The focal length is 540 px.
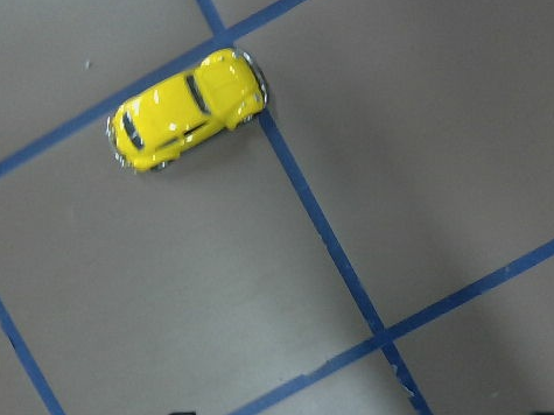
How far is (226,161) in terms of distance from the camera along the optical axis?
34.5 cm

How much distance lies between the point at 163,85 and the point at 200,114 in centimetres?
2.8

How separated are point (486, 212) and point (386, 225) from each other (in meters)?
0.06

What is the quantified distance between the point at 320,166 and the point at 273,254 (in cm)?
6.3

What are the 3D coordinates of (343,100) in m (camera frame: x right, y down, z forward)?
(0.041, -0.066, 0.334)

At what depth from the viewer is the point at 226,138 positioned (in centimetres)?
34.5

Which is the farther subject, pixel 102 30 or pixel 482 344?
pixel 102 30

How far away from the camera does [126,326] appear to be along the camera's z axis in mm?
357

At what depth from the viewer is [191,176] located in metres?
0.35

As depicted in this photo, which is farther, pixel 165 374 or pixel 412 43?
pixel 165 374

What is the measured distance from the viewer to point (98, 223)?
1.172 ft

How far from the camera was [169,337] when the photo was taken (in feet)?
1.16

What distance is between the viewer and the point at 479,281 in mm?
328

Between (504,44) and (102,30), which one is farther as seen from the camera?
(102,30)

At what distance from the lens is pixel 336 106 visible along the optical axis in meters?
0.34

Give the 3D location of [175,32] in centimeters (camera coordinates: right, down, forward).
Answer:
(-6.3, -10.9, 34.7)

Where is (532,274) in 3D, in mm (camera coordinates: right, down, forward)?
(159, 42, 323)

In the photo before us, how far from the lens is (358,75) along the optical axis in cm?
33.3

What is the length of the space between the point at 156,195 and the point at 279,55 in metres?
0.12

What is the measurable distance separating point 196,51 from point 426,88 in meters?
0.14

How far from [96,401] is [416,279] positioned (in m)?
0.23
